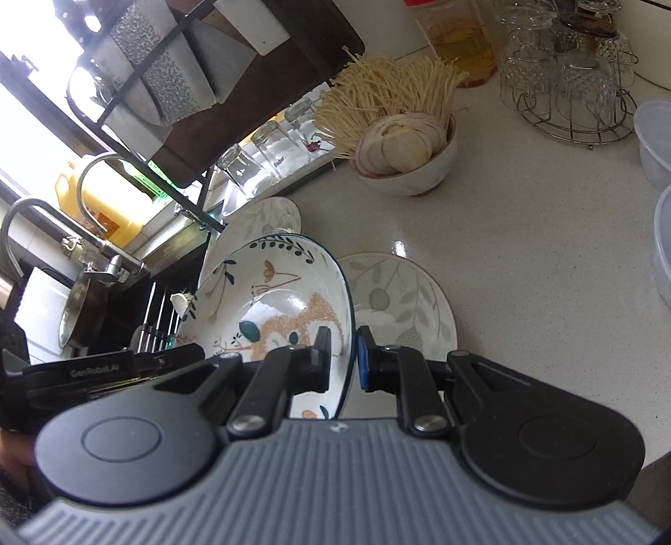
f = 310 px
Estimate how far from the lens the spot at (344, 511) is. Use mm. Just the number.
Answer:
34
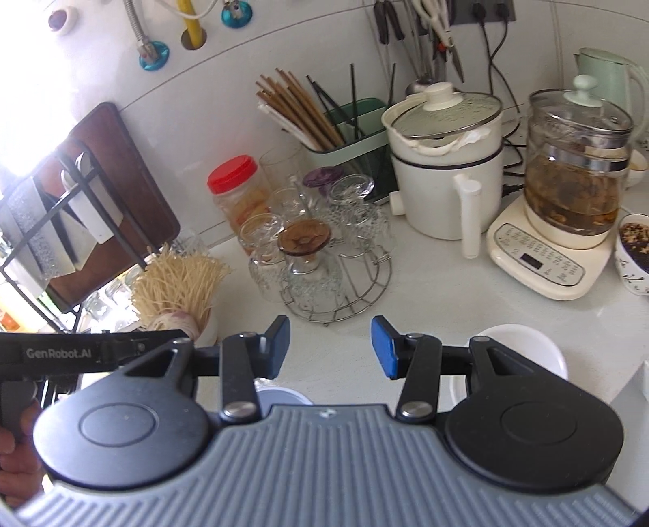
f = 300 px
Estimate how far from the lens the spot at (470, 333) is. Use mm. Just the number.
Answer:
315
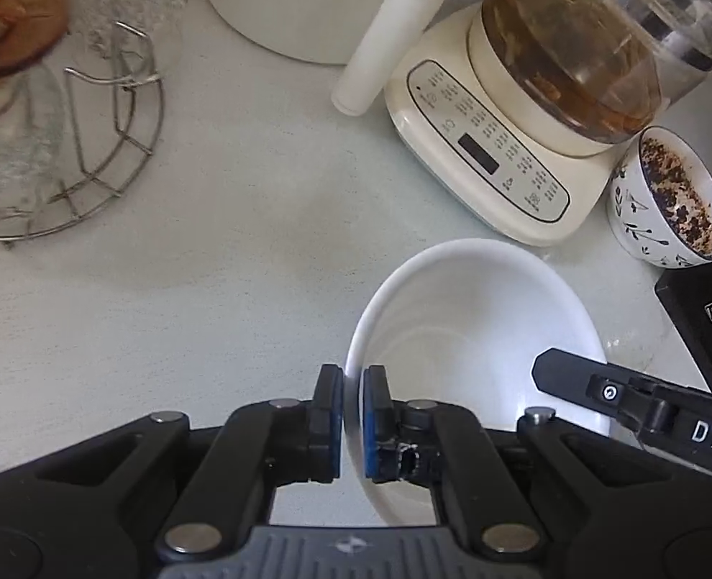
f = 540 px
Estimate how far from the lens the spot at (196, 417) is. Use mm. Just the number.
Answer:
247
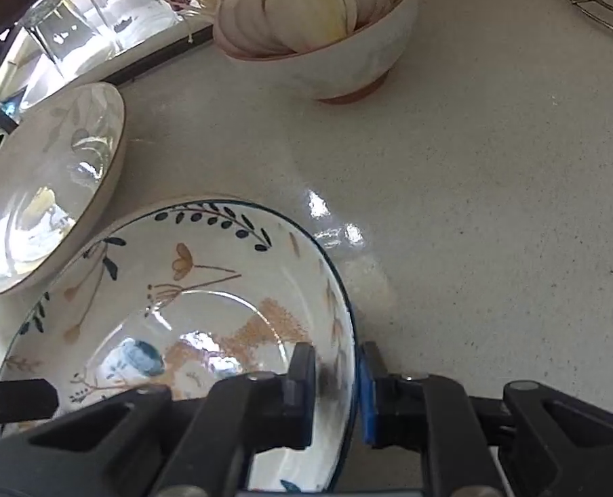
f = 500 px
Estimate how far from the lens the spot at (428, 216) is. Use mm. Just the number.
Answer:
229
